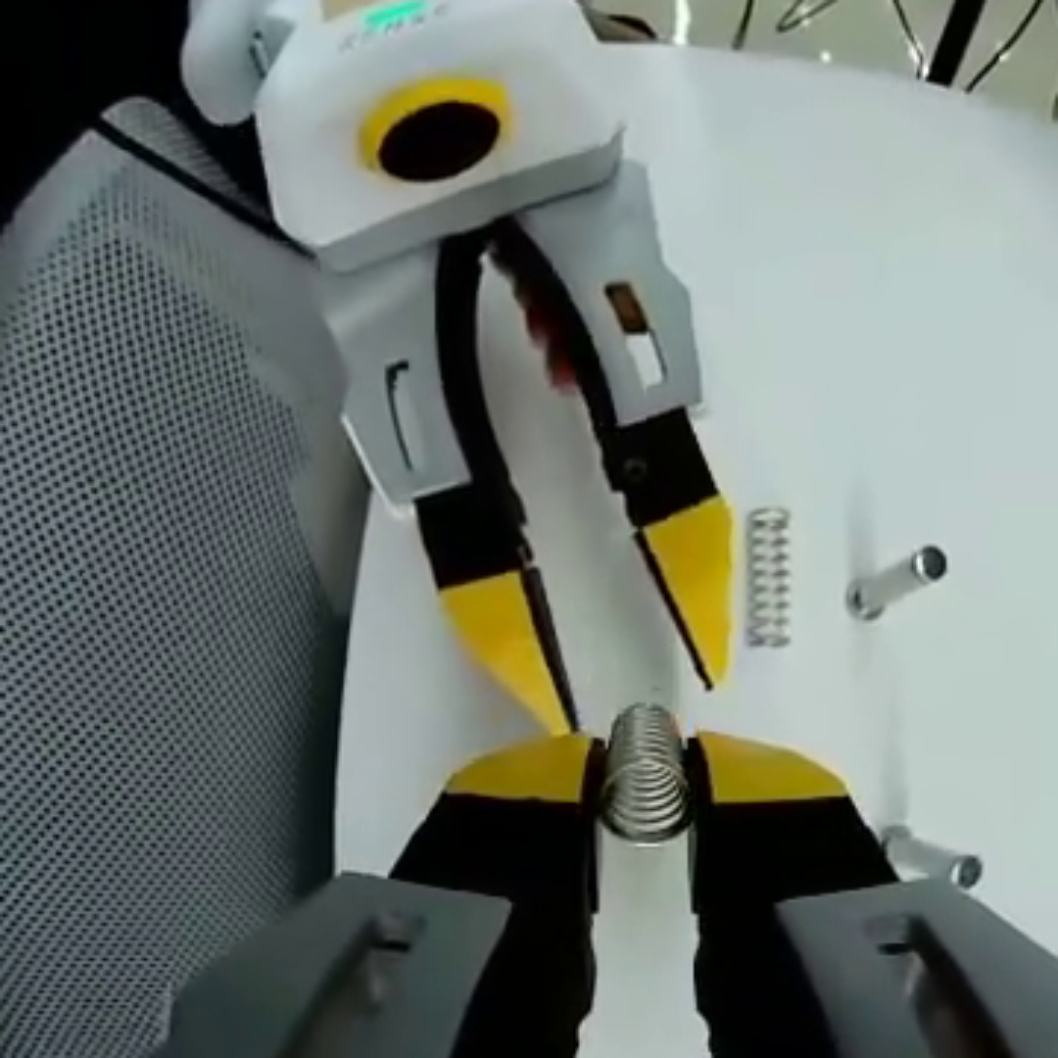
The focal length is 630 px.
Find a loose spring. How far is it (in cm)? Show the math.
Location: (768, 577)
Edges: (767, 506), (767, 648)
Size in pixels = 648 − 506 = 142 px
Actual size ≈ 5.5 cm
Depth = focal length × actual size / size in pixels = 630 × 5.5 / 142 = 24.4 cm
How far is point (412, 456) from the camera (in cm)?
14.0
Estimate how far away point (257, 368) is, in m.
0.211
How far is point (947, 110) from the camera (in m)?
0.374
